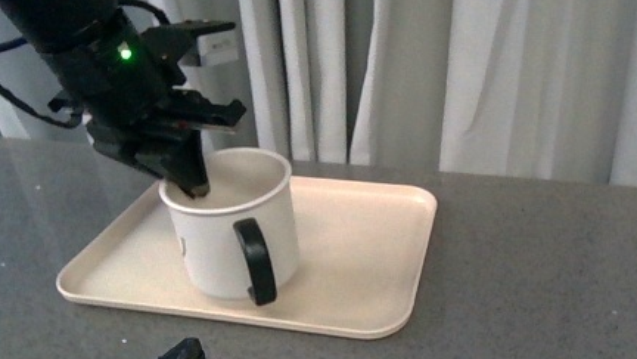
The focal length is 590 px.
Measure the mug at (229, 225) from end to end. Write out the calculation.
Actual size: about 12.1 cm
Endpoints: (222, 150), (236, 299)
Size in the image = sqrt((236 - 222)^2 + (299 - 150)^2) = 150 px
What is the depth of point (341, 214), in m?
0.598
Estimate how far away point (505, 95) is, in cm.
60.1
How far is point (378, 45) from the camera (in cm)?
60.2
